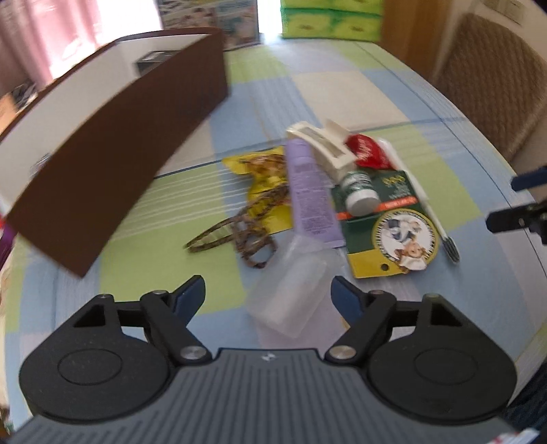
(1) whether the point at (210, 325) is farther from the viewer than the brown patterned hair clip at (246, 235)
Solution: no
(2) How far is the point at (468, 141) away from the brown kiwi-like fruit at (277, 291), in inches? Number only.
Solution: not found
(3) Estimate how far from the lens the purple tube at (309, 191) is. Measure in inches. Number only.
Solution: 9.1
(4) Locate the long brown box with one point.
Solution: (113, 150)
